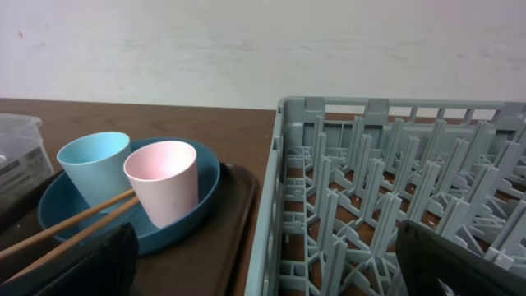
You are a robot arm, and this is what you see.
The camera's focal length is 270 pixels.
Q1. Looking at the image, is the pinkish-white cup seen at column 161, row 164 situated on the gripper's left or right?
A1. It's left for the pinkish-white cup seen at column 161, row 164.

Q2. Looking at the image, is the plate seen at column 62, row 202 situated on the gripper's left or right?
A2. It's left for the plate seen at column 62, row 202.

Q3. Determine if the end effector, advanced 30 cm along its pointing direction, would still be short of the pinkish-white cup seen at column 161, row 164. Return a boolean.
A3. False

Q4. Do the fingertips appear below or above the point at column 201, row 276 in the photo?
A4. In the photo, the fingertips are above the point at column 201, row 276.

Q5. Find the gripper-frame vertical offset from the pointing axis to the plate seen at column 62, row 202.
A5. For the arm to point straight at the plate seen at column 62, row 202, its up/down shift in the gripper frame is 4.6 in down.

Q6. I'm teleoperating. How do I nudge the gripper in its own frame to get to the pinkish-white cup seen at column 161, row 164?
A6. Go 4.6 in left, 3.1 in down and 8.0 in forward.

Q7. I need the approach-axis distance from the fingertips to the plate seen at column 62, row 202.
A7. Close to 7.1 in.

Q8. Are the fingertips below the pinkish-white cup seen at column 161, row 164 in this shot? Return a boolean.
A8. True.

